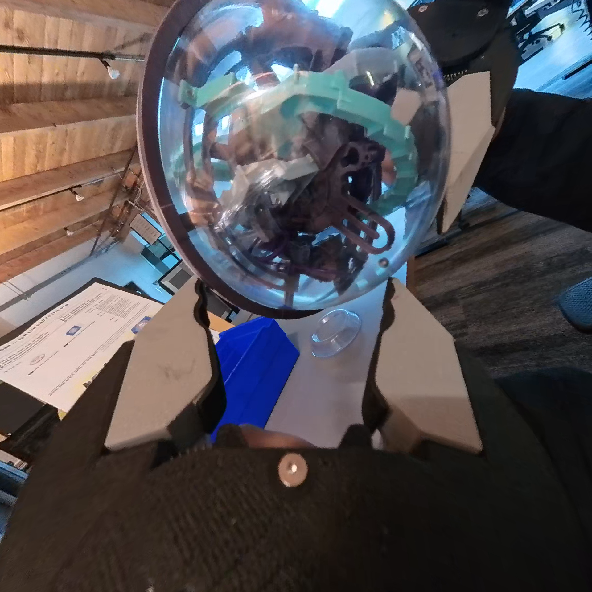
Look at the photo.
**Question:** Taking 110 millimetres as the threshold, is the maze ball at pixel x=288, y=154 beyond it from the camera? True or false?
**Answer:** False

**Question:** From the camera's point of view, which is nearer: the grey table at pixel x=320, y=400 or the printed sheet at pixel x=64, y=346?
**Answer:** The grey table

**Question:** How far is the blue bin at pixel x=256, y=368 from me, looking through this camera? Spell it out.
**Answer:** Four hundred three millimetres

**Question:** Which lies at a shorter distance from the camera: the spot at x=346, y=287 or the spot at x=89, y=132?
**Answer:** The spot at x=346, y=287

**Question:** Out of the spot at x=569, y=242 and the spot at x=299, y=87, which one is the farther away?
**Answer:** The spot at x=569, y=242

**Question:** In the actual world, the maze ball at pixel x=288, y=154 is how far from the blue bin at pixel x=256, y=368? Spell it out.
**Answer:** Three hundred sixty-two millimetres

